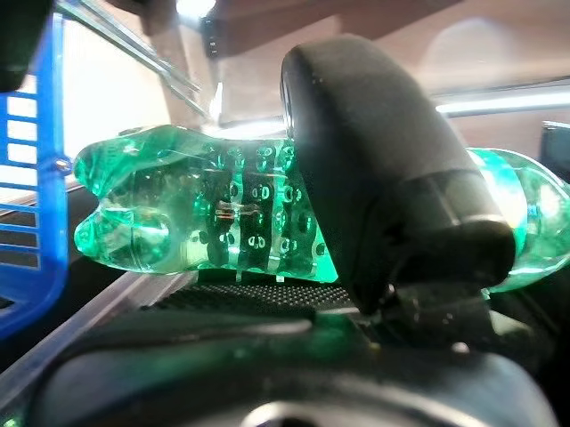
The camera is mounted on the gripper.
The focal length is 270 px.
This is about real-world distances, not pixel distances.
Prompt: how far away is pixel (x=188, y=121) from pixel (x=280, y=48)
Response: Around 0.471 m, point to point.

Prompt: Say the depth of pixel (x=188, y=121).
Response: Pixel (x=188, y=121) sits about 1.018 m away.

Prompt: How far back from the lens is pixel (x=280, y=48)?
Response: Looks like 1.079 m.

